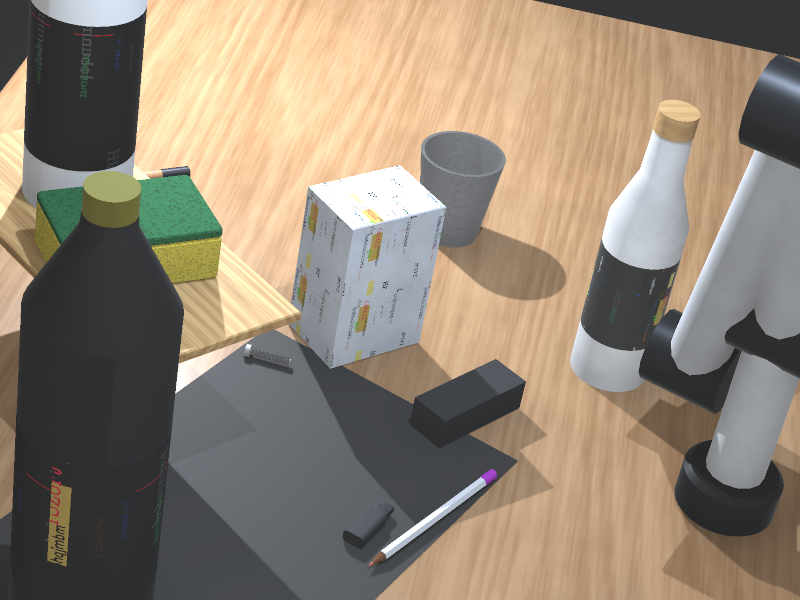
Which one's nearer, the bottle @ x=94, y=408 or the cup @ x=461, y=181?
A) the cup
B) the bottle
B
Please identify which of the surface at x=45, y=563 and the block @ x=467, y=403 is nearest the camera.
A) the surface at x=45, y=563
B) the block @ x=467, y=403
A
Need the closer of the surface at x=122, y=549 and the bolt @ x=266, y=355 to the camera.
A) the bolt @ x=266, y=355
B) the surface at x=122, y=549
B
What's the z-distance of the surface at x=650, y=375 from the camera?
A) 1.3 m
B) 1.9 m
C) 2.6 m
A
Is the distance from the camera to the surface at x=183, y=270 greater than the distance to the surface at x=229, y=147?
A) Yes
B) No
B
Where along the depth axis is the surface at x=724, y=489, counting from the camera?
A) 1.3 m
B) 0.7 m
A
